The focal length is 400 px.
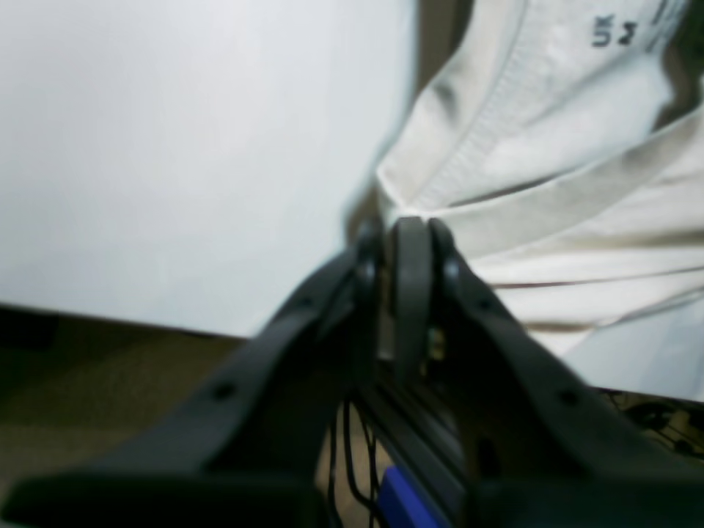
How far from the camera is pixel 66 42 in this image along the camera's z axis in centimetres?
10.1

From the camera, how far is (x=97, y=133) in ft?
0.350

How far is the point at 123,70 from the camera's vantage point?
4.13 inches

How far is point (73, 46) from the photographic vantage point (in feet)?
0.332

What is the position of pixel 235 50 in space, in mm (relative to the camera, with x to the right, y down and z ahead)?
(-31, -57, 110)

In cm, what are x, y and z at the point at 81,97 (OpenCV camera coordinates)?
(-6.5, -4.0, 10.4)

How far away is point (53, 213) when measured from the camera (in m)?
0.108

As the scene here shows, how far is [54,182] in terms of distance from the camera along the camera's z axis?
0.106 metres

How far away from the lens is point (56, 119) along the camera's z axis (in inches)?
4.08

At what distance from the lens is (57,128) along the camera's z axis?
0.104 metres

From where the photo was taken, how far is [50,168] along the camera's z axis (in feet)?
0.346
